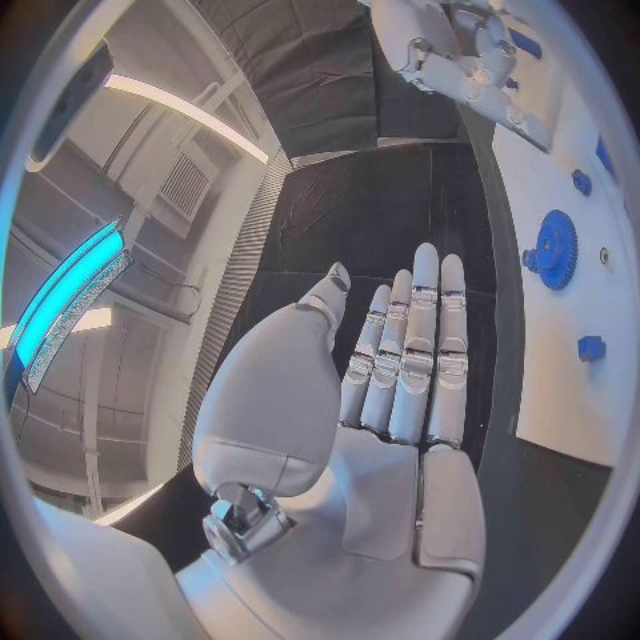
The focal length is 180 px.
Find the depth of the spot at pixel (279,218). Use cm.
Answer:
117.1cm
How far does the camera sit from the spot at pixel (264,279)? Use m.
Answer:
1.089m
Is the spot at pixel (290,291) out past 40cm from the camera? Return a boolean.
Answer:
True
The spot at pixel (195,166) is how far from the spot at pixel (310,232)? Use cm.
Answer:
215.6cm
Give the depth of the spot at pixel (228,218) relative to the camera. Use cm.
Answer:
174.4cm
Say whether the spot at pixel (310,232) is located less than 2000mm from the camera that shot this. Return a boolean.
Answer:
True
